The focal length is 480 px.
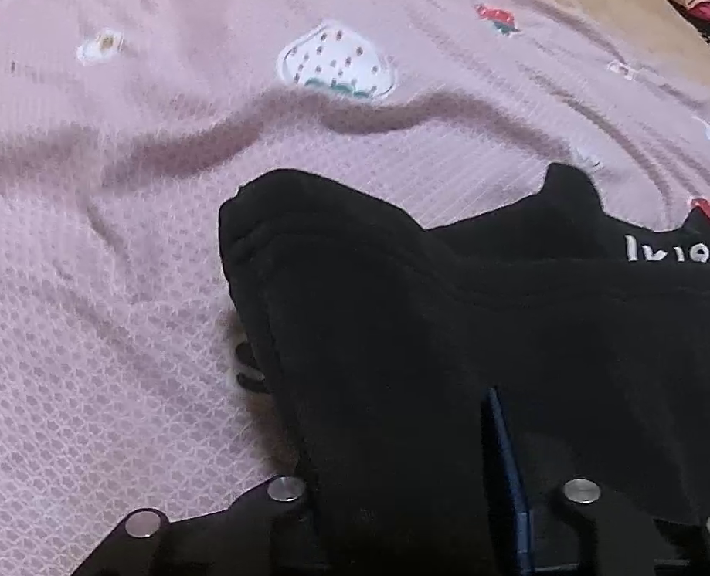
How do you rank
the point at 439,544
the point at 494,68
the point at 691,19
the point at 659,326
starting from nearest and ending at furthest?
1. the point at 439,544
2. the point at 659,326
3. the point at 494,68
4. the point at 691,19

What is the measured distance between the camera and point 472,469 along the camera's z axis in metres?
0.093

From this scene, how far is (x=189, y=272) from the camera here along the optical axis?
14.9cm

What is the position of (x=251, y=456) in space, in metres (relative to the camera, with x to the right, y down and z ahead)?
(-0.031, 0.048, 0.129)

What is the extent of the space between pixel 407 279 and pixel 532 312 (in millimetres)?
64

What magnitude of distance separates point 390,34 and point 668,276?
0.685 ft

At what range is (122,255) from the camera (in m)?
0.142

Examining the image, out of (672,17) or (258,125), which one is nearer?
(258,125)

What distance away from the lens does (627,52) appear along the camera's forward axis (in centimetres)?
43.8

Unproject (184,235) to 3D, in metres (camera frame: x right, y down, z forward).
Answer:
(-0.059, -0.018, 0.155)

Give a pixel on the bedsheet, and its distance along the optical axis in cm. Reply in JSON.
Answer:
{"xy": [46, 259], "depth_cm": 13.5}

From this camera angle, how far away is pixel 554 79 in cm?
33.0

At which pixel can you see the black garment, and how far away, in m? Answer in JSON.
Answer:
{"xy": [587, 351], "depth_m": 0.158}

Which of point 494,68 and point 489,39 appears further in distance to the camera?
point 489,39

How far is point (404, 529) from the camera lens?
0.263 ft

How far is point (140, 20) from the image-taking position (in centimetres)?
24.3

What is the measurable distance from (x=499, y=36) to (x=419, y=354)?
346 mm

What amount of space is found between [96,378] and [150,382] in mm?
17

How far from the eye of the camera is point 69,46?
0.220 meters
